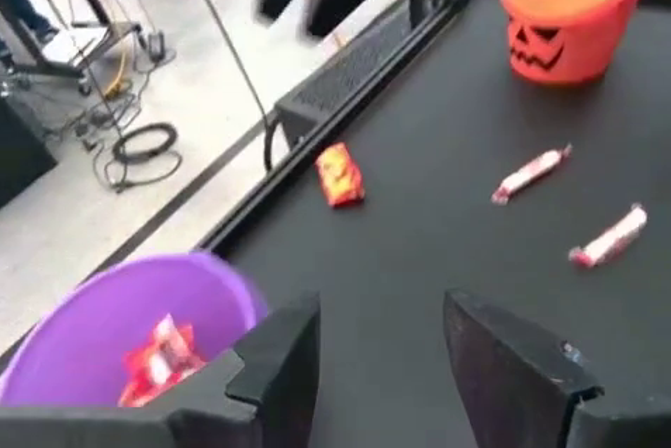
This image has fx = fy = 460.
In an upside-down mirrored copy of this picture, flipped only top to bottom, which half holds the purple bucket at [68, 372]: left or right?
left
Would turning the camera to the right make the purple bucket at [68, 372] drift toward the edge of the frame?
yes
